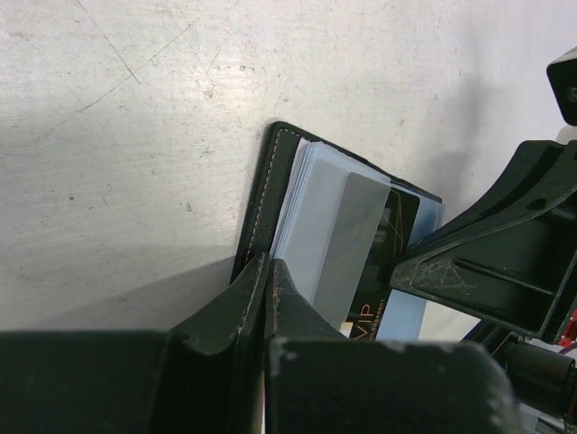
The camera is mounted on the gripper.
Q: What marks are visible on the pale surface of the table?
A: Scratches and small dark specks
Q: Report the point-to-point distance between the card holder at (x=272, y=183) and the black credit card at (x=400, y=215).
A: 0.085 m
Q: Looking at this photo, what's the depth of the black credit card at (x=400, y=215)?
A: 0.202 m
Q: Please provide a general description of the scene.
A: A dark holder with translucent inner sleeves and a black card lies on a pale, worn surface. Black gripper parts occupy the bottom of the view, and another black mechanical jaw extends in from the right over the holder.
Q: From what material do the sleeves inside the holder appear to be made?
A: The sleeves appear to be made of clear, flexible plastic.
